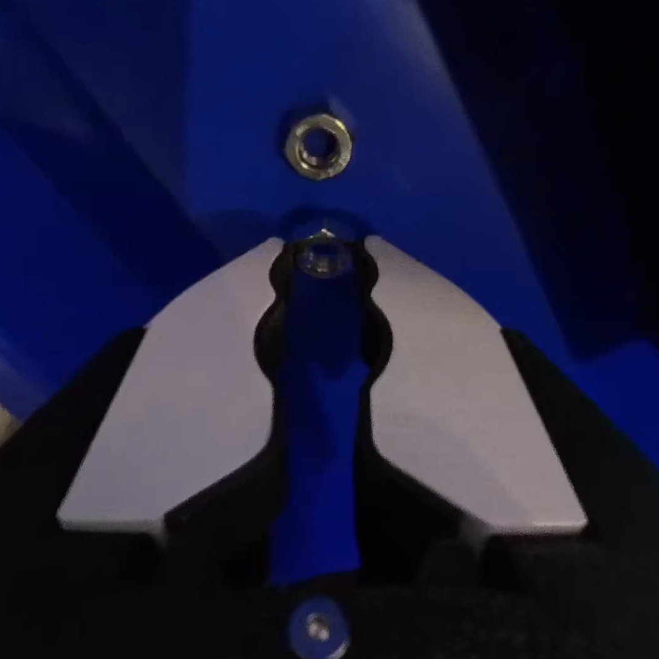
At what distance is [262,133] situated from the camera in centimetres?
12.8

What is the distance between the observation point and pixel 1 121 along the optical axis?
0.124 meters

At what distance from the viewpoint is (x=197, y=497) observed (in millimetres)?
67

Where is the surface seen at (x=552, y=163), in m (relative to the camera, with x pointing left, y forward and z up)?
(-0.061, 0.134, 0.046)

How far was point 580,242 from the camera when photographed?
0.150 m

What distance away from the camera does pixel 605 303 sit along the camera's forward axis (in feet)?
0.534

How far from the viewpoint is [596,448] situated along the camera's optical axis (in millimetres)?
75

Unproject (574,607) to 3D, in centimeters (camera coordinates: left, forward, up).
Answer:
(-2.6, 5.8, -3.0)

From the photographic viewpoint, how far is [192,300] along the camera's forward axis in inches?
3.99

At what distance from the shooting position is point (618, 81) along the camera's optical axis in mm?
101

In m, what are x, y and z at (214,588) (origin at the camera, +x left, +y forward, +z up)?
(0.013, 0.058, -0.028)

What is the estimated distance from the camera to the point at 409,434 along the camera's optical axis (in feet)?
0.250
